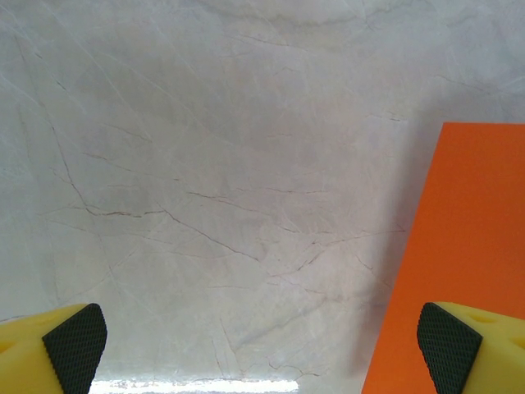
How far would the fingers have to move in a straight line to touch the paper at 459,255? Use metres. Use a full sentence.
Measured at the fingertips, my distance to the paper at 459,255 is 0.146m.
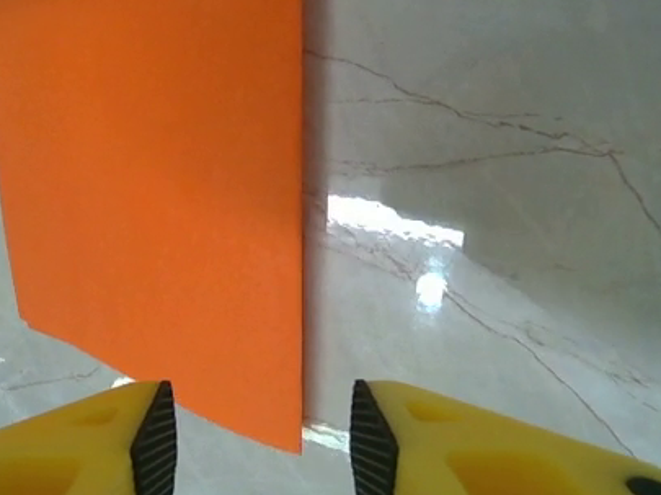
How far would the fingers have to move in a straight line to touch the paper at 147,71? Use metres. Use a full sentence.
Measured at the fingertips, my distance to the paper at 147,71 is 0.073m.
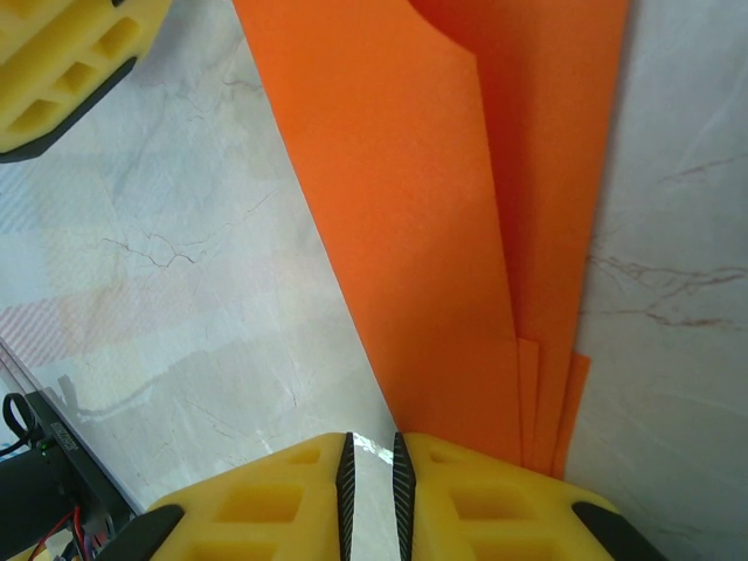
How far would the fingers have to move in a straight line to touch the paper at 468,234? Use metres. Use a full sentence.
Measured at the fingertips, my distance to the paper at 468,234 is 0.049m.
